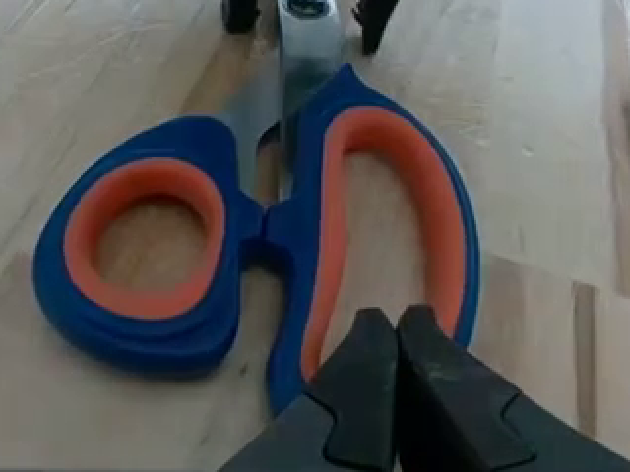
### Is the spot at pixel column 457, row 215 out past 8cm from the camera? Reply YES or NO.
YES

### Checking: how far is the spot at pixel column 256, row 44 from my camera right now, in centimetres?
15.7cm

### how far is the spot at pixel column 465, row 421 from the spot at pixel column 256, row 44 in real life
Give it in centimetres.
11.6cm

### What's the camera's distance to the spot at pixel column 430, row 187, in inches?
5.5in

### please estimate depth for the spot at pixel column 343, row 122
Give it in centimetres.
14.1cm

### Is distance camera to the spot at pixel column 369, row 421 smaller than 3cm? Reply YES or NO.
NO

